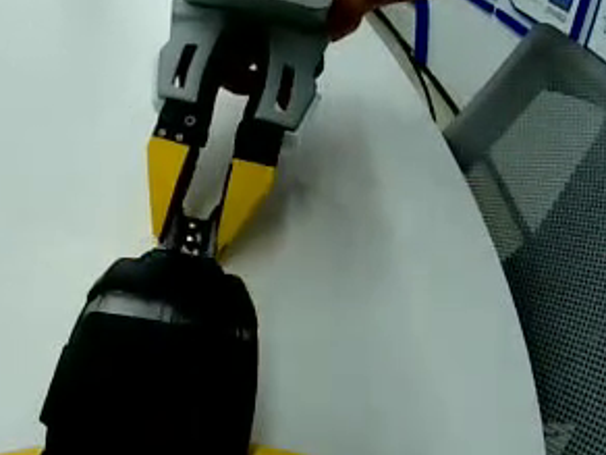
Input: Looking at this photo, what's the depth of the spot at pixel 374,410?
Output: 19.3 cm.
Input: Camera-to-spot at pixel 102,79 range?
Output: 32.9 cm.
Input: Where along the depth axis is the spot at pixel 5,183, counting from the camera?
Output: 21.6 cm.
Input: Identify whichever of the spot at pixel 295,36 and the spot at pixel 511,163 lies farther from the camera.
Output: The spot at pixel 511,163.
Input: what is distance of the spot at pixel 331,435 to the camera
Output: 17.7 cm.
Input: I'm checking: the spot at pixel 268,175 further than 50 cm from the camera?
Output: No.
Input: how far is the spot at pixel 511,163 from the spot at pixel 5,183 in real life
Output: 39.1 cm.
